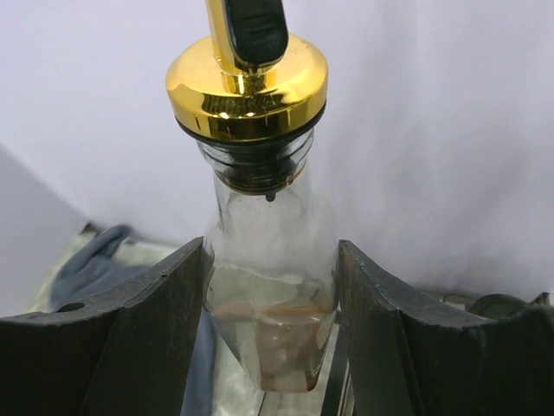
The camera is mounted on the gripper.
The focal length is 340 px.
Give the depth of the spot at <389, 351> relative to the camera. I need it in centimetres.
=> 6.6cm
Work out whether the spot at <467, 138> or the spot at <98, 160> is the more distant one.
=> The spot at <98, 160>
Which has more distance from the camera: the spot at <316, 328> or the spot at <151, 275>?
=> The spot at <316, 328>
Find the depth of the spot at <387, 178>. I need it in centimetres.
=> 31.1cm
Kindly provide the distance between the spot at <316, 328> and the spot at <467, 138>. I need it in centimetres.
=> 19.9cm
